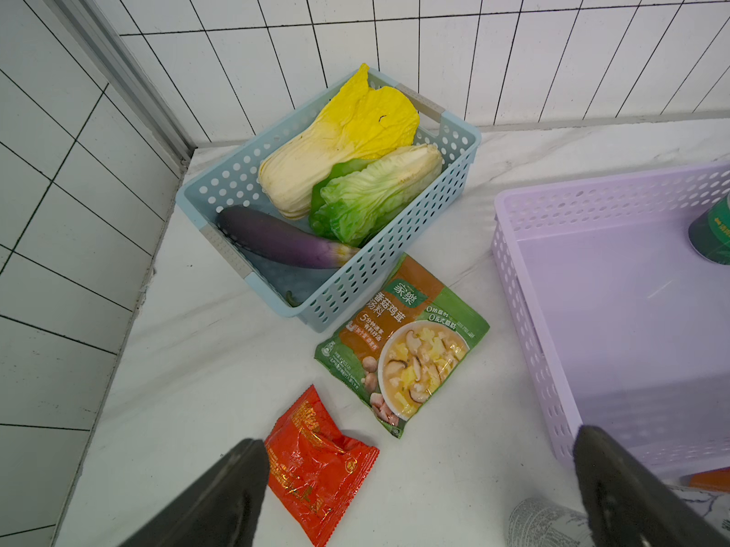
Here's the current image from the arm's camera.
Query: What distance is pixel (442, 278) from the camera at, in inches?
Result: about 14 inches
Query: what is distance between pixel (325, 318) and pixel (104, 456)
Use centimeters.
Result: about 24 centimeters
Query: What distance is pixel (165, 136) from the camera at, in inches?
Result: about 20 inches
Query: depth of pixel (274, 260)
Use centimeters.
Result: about 36 centimeters
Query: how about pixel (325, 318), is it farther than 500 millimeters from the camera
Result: nope
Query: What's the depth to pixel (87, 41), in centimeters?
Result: about 40 centimeters
